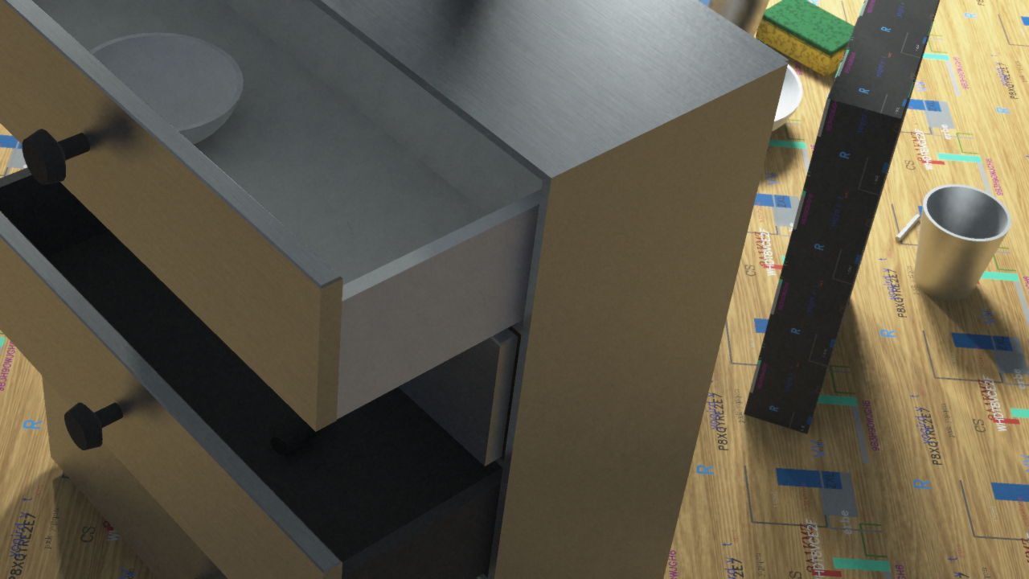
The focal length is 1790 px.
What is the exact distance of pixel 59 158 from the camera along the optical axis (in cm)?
87.0

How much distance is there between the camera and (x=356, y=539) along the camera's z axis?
3.379ft

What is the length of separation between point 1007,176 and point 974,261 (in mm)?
216

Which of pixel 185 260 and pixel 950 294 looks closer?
pixel 185 260

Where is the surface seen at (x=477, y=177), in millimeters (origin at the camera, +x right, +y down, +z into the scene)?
(-19, -59, 943)

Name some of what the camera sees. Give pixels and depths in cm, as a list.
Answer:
- box [838, 207]: 127.3 cm

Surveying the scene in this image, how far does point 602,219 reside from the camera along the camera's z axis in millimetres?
874

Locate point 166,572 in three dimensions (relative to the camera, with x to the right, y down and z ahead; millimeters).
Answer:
(-238, 193, 1224)

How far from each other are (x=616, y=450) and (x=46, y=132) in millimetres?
369

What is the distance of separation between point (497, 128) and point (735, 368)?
663 millimetres

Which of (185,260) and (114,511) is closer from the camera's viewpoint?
(185,260)

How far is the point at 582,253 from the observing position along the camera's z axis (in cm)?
87.9

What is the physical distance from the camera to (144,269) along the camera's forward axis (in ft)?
3.879

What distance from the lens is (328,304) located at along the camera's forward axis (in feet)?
2.538

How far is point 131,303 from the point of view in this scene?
1.157 meters

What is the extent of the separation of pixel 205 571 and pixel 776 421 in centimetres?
48.9

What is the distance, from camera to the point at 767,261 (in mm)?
1573

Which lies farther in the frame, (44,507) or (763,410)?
(763,410)
